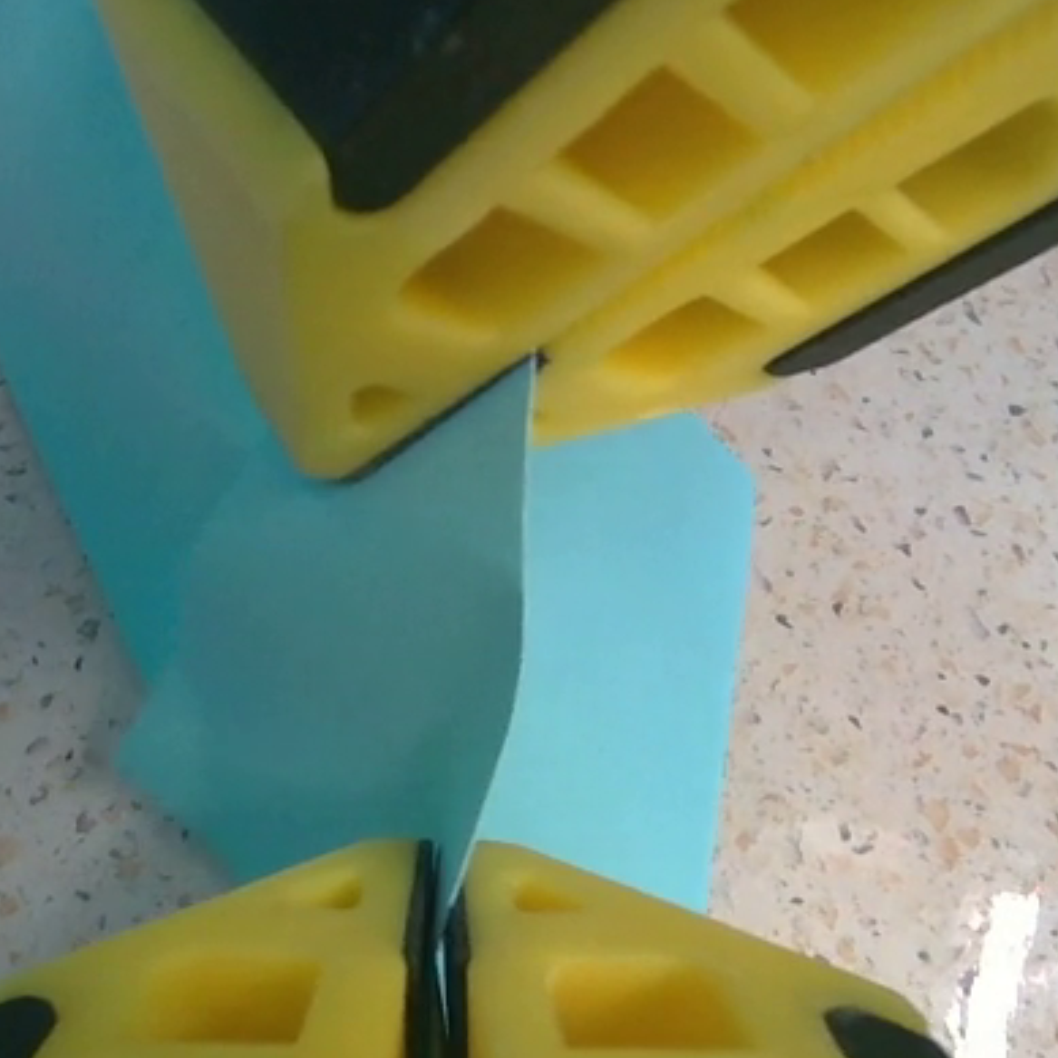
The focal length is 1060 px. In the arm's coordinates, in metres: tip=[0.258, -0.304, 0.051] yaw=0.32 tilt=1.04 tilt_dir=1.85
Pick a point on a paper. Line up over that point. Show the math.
Paper: at (452, 648)
Going straight down, the gripper lands at: (413, 969)
Error right in the image ≈ 0.000 m
Error up in the image ≈ 0.015 m
Image right, in the arm's axes = (cos(yaw), sin(yaw)) = (cos(0.32), sin(0.32)) = (0.949, 0.315)
Image up, in the arm's axes = (-sin(yaw), cos(yaw)) = (-0.315, 0.949)
Move = error right × image right + error up × image up = 0.000 × (0.949, 0.315) + 0.015 × (-0.315, 0.949) = (-0.005, 0.014) m
Target = tip + move = (0.258, -0.304) + (-0.005, 0.014) = (0.253, -0.290) m
Distance to move = √((-0.005)² + 0.014²) = 0.015 m
Already lined up (within 0.02 m)? 0.015 < 0.02, so yes
